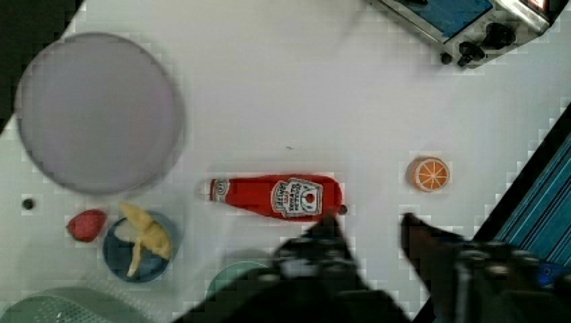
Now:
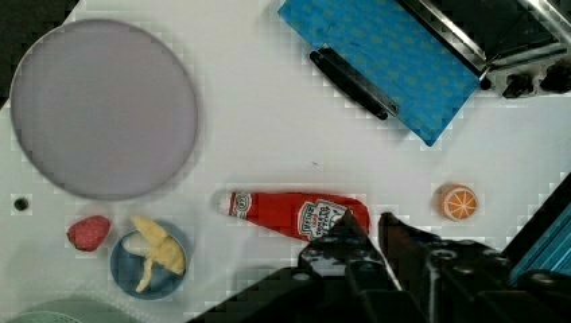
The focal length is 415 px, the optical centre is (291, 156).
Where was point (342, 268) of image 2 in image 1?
on the gripper
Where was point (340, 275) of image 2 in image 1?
on the gripper
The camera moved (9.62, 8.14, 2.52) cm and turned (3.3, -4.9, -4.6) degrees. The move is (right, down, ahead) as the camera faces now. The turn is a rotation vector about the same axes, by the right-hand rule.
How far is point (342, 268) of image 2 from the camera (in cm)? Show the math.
In image 1: it moves with the camera, so can't triangulate
Estimated depth ≈ 11.5 cm
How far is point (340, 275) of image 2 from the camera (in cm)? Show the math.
In image 1: it moves with the camera, so can't triangulate
Estimated depth ≈ 11.1 cm
